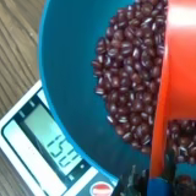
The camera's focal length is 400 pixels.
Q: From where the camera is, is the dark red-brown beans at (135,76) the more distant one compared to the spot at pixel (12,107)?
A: No.
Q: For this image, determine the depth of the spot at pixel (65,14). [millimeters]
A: Depth: 226 mm.
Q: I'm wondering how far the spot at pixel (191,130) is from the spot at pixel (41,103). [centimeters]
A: The distance is about 11.8 cm.
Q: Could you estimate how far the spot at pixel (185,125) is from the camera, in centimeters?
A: It's 22.4 cm away.
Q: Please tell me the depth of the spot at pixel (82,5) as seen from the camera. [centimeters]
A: The camera is 23.6 cm from the spot at pixel (82,5).
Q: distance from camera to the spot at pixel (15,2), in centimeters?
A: It's 34.8 cm away.
